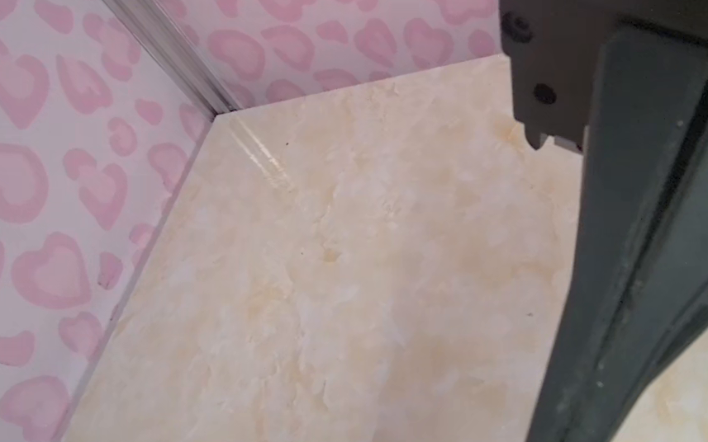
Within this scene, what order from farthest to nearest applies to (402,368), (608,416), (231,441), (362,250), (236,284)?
(236,284), (362,250), (231,441), (402,368), (608,416)

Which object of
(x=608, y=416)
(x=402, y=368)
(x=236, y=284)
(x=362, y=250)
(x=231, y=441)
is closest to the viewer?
(x=608, y=416)

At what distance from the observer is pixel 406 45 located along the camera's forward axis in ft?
2.38

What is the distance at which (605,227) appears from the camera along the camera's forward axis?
9.0 cm

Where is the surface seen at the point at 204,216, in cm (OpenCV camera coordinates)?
(-15.6, -0.1, 69.5)

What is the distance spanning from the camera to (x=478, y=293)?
0.45 m

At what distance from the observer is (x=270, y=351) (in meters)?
0.52

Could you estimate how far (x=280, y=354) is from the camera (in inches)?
20.33

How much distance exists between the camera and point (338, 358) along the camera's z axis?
1.578 ft

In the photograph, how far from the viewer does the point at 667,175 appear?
0.09 m

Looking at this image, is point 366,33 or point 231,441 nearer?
point 231,441

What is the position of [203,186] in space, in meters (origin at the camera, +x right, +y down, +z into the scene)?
(-0.165, -0.034, 0.734)

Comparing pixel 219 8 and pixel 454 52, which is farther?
pixel 219 8

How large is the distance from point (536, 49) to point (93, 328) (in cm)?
64.8

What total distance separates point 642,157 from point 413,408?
0.36 metres

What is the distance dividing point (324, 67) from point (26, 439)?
500 millimetres

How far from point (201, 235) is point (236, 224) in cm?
4.4

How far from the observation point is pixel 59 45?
0.70 meters

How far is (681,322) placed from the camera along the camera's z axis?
83mm

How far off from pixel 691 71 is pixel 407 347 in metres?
0.38

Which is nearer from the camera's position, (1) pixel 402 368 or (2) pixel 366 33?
(1) pixel 402 368

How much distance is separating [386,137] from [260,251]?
6.77 inches

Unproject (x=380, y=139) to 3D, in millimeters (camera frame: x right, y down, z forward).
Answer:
(34, -81, 629)
